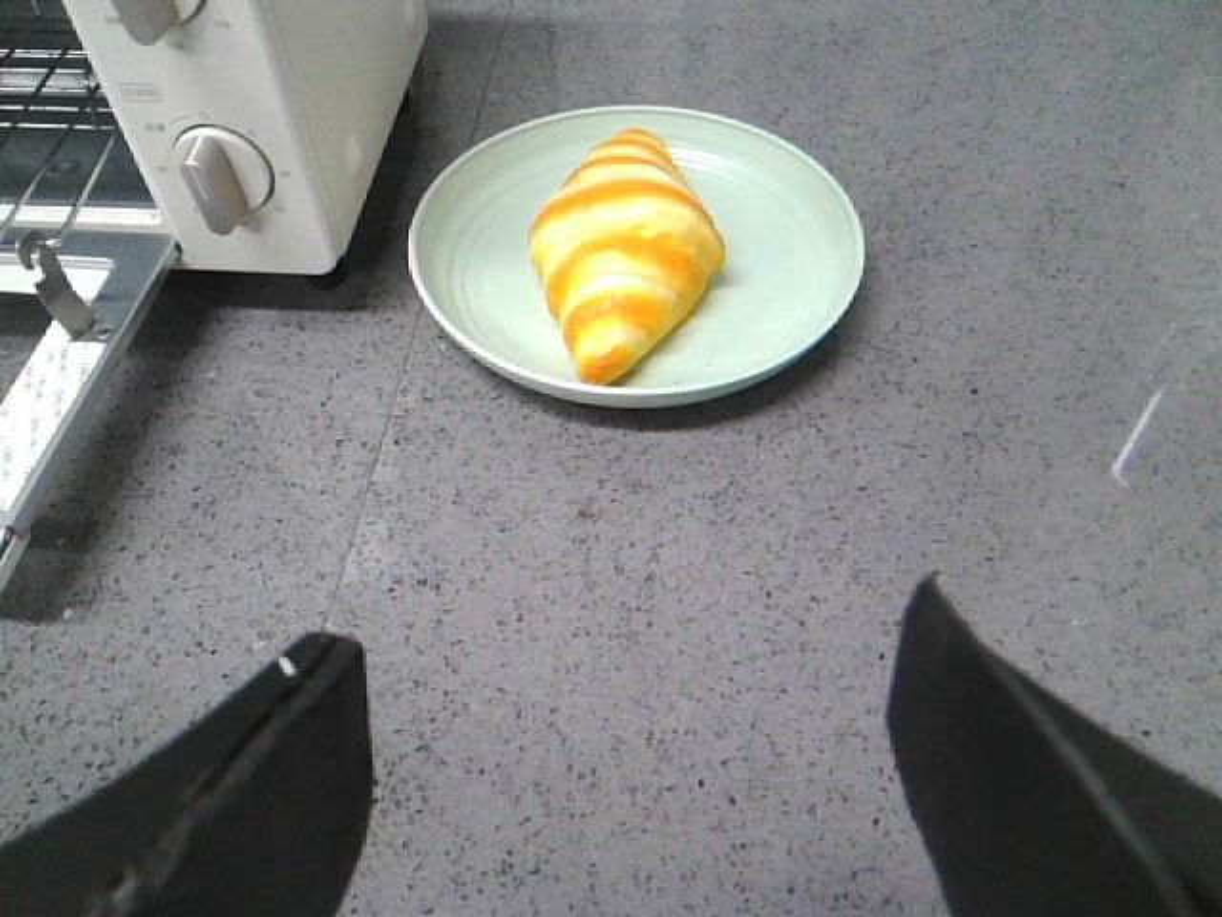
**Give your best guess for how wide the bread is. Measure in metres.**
~0.075 meters

